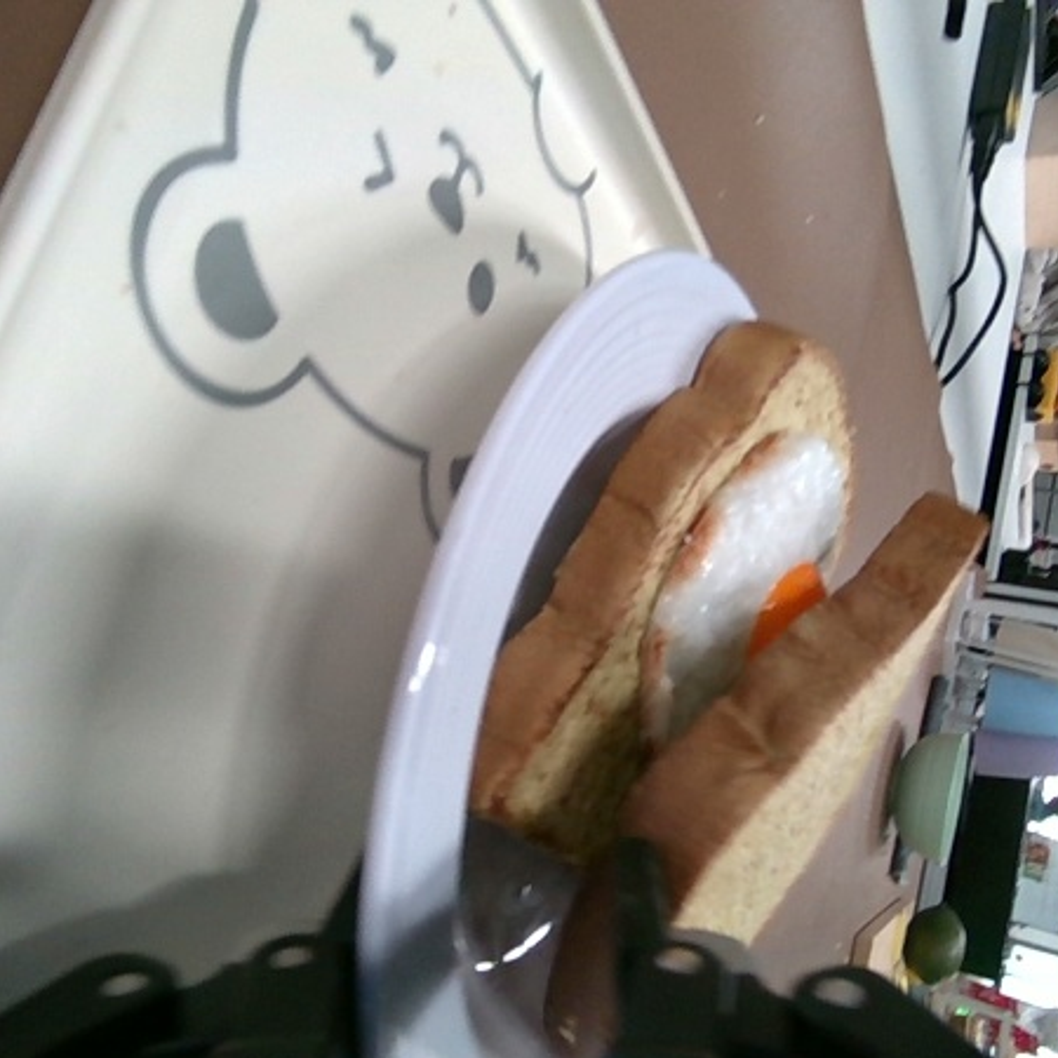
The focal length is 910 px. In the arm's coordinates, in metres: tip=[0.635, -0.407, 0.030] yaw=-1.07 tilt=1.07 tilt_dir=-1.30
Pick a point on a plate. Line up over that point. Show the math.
Plate: at (626, 342)
Where the gripper would land: (512, 919)
Offset right in the image ≈ 0.028 m
Offset up in the image ≈ 0.100 m
Image right, in the arm's axes = (cos(yaw), sin(yaw)) = (cos(-1.07), sin(-1.07)) = (0.480, -0.877)
Image up, in the arm's axes = (-sin(yaw), cos(yaw)) = (0.877, 0.480)
Move = offset right × image right + offset up × image up = 0.028 × (0.480, -0.877) + 0.100 × (0.877, 0.480) = (0.101, 0.023) m
Goal = tip + move = (0.635, -0.407) + (0.101, 0.023) = (0.736, -0.384) m
Distance to move = √(0.101² + 0.023²) = 0.104 m
Lined up before the move (within 0.02 m)? 0.104 ≥ 0.02, so no
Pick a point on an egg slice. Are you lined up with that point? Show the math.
Egg slice: at (753, 558)
Where the gripper would land: (512, 919)
Offset right in the image ≈ 0.067 m
Offset up in the image ≈ 0.053 m
Image right, in the arm's axes = (cos(yaw), sin(yaw)) = (cos(-1.07), sin(-1.07)) = (0.480, -0.877)
Image up, in the arm's axes = (-sin(yaw), cos(yaw)) = (0.877, 0.480)
Move = offset right × image right + offset up × image up = 0.067 × (0.480, -0.877) + 0.053 × (0.877, 0.480) = (0.079, -0.033) m
Goal = tip + move = (0.635, -0.407) + (0.079, -0.033) = (0.714, -0.440) m
Distance to move = √(0.079² + (-0.033)²) = 0.086 m
Lined up (within 0.02 m)? 0.086 ≥ 0.02, so no
